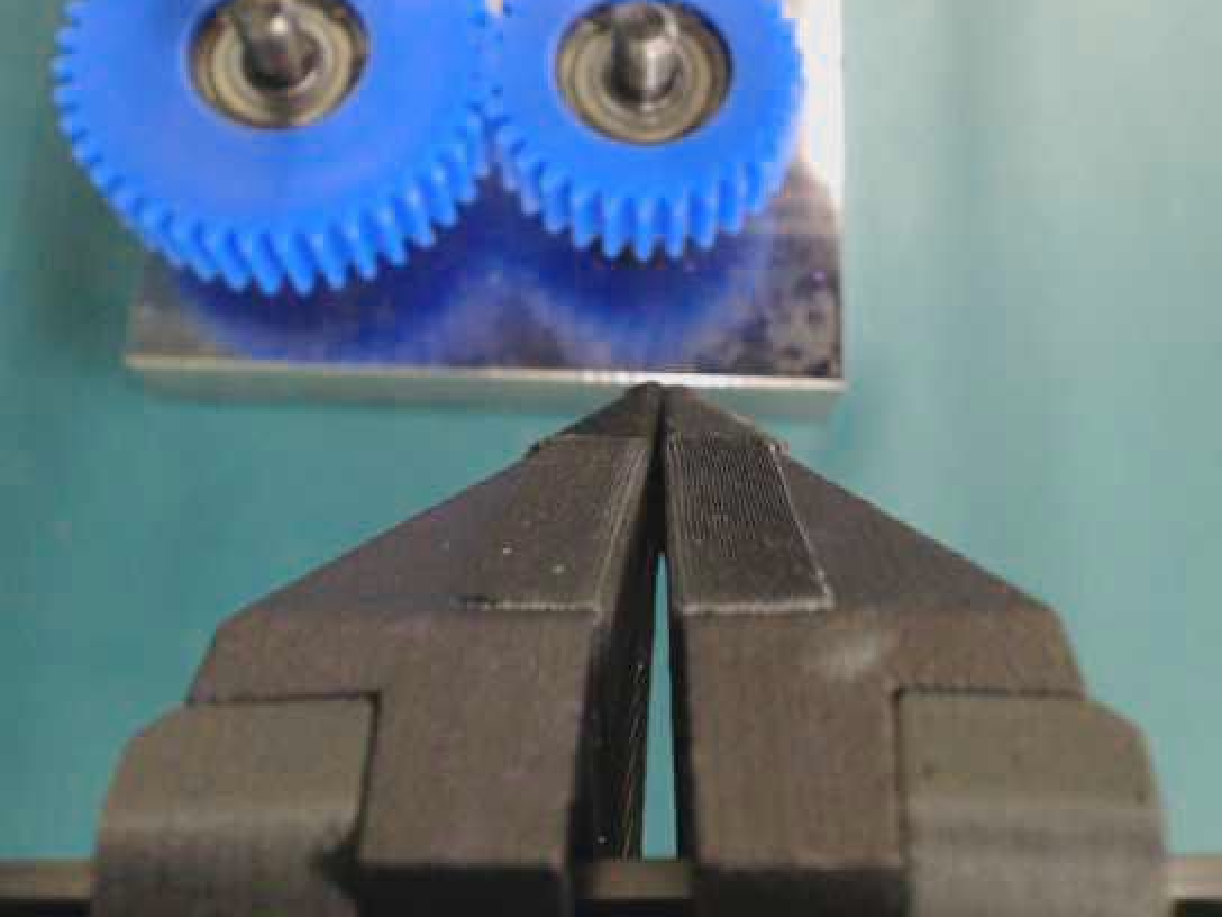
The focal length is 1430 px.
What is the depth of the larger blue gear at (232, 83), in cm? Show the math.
True size ≈ 7.4 cm
Opposite edges: (57, 83), (484, 83)
Apparent size = 484 - 57 = 427 px
Depth = focal length × true size / apparent size = 1430 × 7.4 / 427 = 24.8 cm
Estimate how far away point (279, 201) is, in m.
0.236
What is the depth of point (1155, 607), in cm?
27.3
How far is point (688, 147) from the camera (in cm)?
24.3
